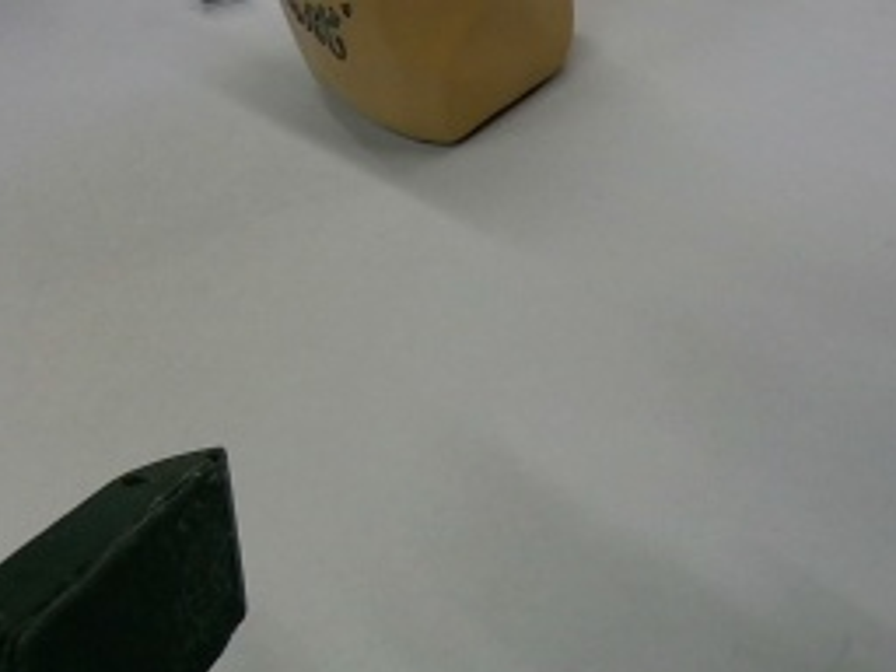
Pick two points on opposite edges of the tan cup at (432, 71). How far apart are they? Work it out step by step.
True size ≈ 6.6 cm
Endpoints: (313, 71), (554, 71)
Apparent size = 554 − 313 = 241 px
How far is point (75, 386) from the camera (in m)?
0.181
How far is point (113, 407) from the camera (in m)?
0.176
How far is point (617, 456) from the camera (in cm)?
14.9
